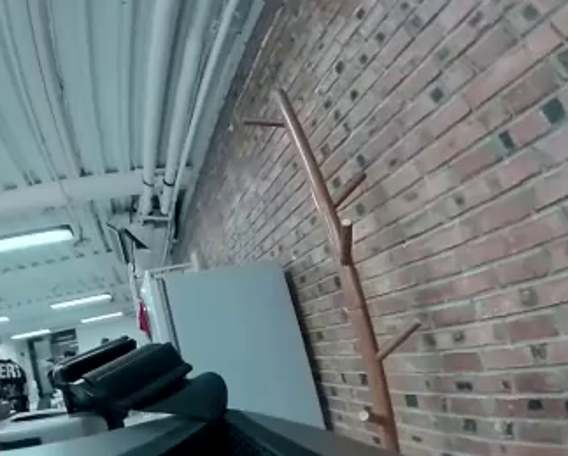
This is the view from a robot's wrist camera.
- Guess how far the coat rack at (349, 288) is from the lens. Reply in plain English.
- Relative to the camera, the coat rack at (349, 288) sits at a depth of 44.7 centimeters.
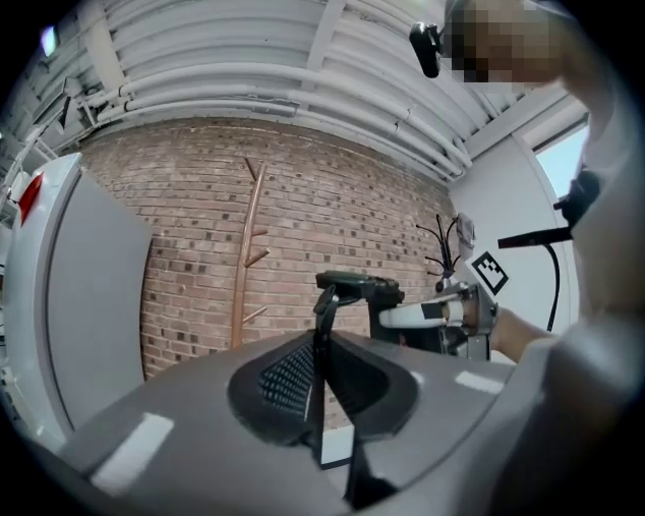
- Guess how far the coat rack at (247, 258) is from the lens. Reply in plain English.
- Relative to the camera, the coat rack at (247, 258) sits at a depth of 44.1 centimeters.
